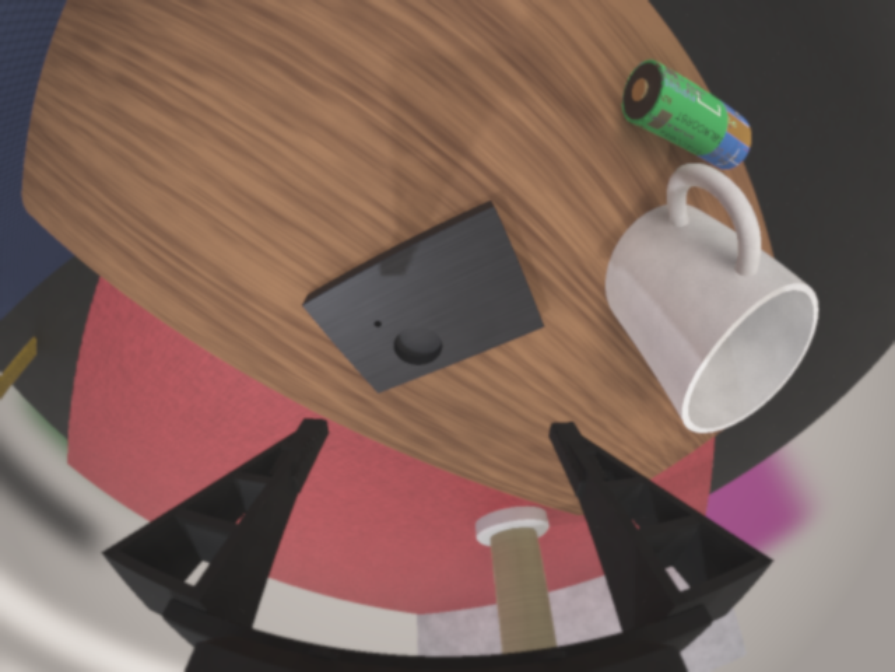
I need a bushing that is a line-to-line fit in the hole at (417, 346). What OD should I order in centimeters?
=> 3 cm
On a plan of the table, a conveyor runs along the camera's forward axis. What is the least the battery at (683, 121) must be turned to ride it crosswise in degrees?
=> 10 degrees
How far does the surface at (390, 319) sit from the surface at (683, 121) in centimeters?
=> 17 cm
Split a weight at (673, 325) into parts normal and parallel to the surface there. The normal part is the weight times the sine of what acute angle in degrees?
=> 0 degrees
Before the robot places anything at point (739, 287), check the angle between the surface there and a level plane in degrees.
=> 90 degrees
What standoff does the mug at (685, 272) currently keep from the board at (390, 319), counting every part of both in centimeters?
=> 4 cm
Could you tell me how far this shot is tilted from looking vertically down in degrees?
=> 38 degrees
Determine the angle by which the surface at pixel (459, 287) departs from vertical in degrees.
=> 90 degrees
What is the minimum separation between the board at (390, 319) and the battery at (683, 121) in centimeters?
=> 8 cm
